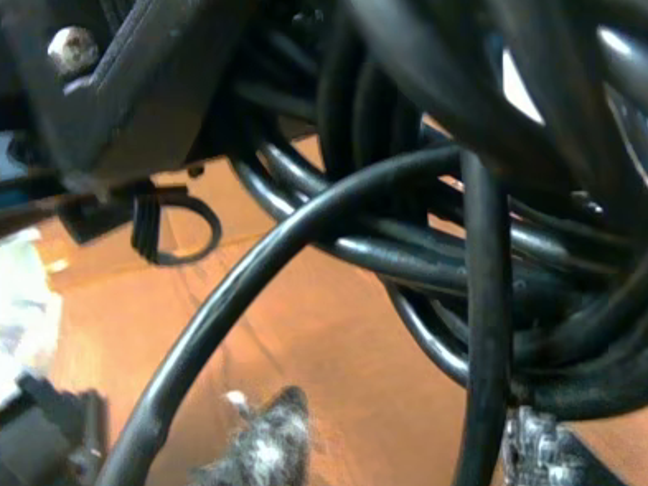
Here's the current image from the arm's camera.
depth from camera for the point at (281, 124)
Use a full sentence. The point at (281, 124) lies at roughly 3.9 in from the camera.
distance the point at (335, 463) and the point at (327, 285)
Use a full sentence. Measured point to point, the point at (335, 463) and the point at (327, 285) are 14.2 in apart.
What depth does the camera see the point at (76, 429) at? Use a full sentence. From the lens, the point at (76, 429) is about 17.9 in away.
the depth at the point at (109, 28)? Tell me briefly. The depth at the point at (109, 28) is 3.7 in.
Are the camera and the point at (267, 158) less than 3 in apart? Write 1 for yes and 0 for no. 0
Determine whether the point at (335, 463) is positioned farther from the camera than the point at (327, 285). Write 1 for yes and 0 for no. 0
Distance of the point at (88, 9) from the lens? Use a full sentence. From the lens, the point at (88, 9) is about 3.7 in away.
